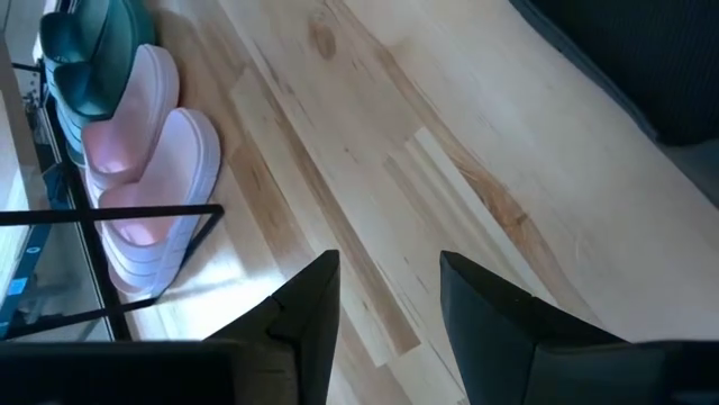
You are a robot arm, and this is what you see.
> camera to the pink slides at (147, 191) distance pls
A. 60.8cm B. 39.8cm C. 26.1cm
B
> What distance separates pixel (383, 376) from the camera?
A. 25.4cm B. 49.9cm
A
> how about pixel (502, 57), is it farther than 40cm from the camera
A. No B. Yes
A
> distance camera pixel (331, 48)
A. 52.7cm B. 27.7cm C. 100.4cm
B
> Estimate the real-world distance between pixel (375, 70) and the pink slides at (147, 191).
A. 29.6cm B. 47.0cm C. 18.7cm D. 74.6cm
A
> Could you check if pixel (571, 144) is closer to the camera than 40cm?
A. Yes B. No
A
